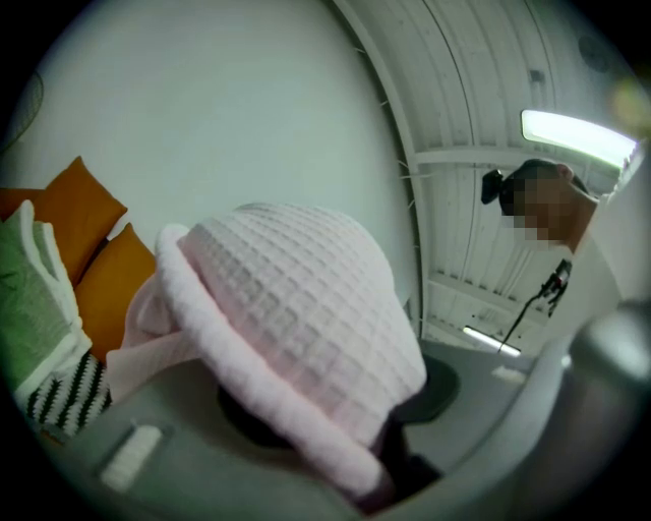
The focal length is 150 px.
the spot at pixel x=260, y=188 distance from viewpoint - 87 cm
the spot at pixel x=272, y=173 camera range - 87 cm
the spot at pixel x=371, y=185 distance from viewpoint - 139 cm
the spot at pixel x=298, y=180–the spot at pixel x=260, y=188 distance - 27 cm
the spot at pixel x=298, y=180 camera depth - 99 cm
